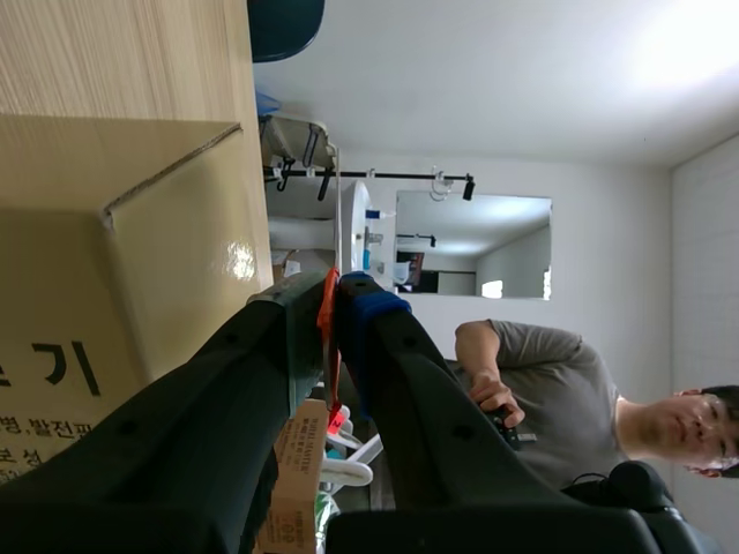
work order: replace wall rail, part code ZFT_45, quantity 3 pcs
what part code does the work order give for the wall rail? the part code for the wall rail is ZFT_45.
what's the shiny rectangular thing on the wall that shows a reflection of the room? a mirror
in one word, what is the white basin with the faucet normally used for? washing
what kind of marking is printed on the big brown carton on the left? it has dark korean lettering printed on it.
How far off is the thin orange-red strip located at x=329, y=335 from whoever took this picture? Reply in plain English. The estimated depth of the thin orange-red strip located at x=329, y=335 from the camera is 10.8 centimetres.
